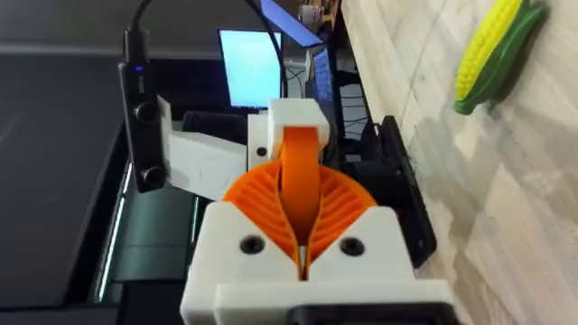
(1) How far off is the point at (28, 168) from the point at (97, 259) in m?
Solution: 0.86m
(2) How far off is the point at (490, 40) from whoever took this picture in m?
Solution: 0.23m
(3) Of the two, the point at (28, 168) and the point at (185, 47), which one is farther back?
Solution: the point at (185, 47)
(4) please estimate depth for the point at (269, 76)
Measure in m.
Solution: 2.51m
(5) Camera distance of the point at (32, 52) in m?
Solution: 3.23m
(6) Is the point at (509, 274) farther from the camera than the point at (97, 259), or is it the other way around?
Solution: the point at (97, 259)
